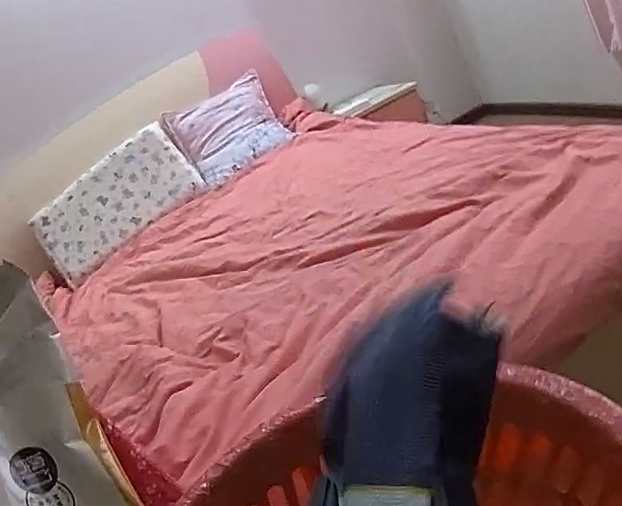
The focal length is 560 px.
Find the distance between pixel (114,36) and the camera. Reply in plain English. About 2.17 m from the camera.
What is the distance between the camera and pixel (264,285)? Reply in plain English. Pixel (264,285) sits about 1.12 m away.
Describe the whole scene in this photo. The photo shows a tilted view of a bedroom with a large bed covered in coral-pink bedding and two patterned pillows against a cream and pink headboard. A small bedside table stands past the far side of the bed. In the foreground there is a reddish basket with slotted sides, a blurry dark blue item that looks like fabric, and a grey bag with a dark round logo.
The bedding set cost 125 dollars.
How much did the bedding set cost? 125 dollars
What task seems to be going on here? It looks like a dark blue cloth item is being moved into or out of a basket beside the bed.
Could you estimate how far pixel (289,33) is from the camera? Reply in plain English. Around 2.49 m.
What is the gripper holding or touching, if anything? It seems to be holding a dark blue item that looks like fabric, though the blur makes it hard to be sure.
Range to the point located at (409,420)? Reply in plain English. 0.11 m from the camera.
